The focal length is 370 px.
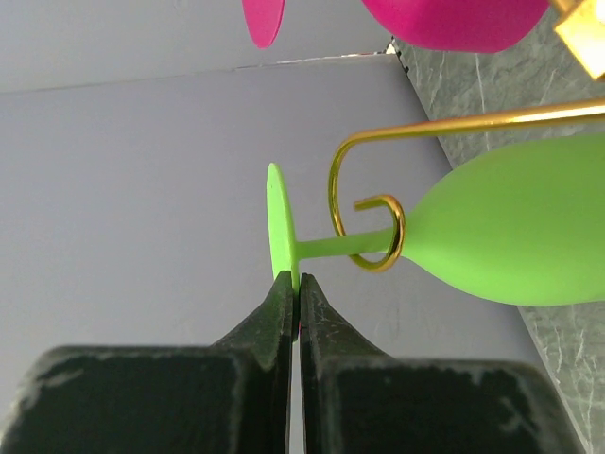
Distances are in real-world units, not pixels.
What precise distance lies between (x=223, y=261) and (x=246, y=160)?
0.427ft

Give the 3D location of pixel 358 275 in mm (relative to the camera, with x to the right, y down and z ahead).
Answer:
(67, 55, 438)

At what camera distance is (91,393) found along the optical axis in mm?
31

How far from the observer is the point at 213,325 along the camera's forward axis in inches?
15.02

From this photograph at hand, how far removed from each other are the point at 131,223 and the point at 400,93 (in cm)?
41.7

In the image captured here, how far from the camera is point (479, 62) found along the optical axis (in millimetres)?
411

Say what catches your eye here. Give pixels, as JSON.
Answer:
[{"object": "wine glass rack", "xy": [491, 117]}, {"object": "green wine glass", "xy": [502, 236]}]

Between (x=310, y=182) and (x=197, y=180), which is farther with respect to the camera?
(x=310, y=182)

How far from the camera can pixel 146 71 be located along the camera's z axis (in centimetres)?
44.8

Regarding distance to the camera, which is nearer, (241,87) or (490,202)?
(490,202)

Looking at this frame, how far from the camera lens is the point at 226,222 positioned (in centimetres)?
42.2

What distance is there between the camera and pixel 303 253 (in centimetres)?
14.6

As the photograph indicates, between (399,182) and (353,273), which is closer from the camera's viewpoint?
(353,273)

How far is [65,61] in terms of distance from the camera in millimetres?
400

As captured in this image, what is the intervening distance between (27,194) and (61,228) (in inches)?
2.04

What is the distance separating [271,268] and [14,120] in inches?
12.82

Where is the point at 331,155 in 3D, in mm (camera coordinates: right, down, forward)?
(39, -97, 486)

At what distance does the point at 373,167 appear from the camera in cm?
49.5
